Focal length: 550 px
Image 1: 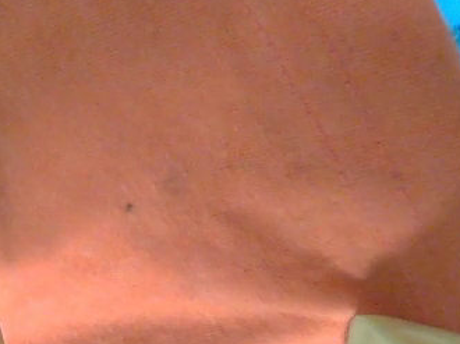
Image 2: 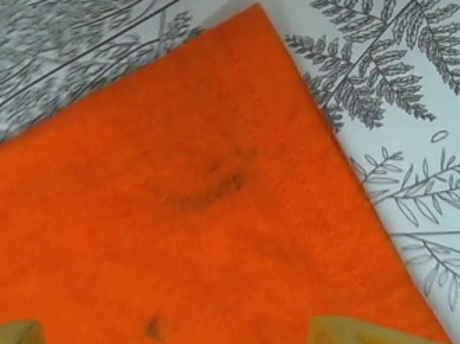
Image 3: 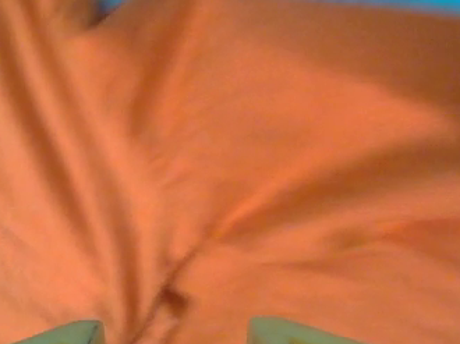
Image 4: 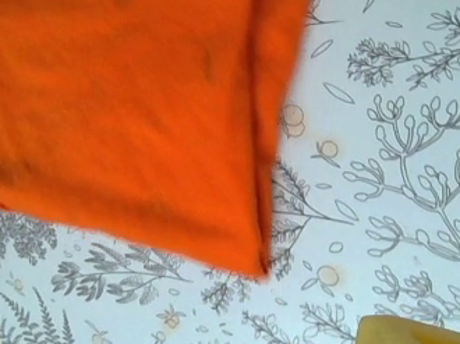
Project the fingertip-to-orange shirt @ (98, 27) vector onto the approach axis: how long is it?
Around 19.1 cm.
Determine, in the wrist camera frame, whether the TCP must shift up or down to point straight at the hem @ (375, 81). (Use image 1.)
Up.
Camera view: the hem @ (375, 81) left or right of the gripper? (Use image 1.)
Right.
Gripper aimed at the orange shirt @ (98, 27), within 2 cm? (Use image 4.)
No.
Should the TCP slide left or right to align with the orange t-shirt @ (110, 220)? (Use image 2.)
Left.
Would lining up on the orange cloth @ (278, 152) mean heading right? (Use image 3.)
Yes.
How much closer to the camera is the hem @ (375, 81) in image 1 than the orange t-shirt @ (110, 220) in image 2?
9.0 cm.
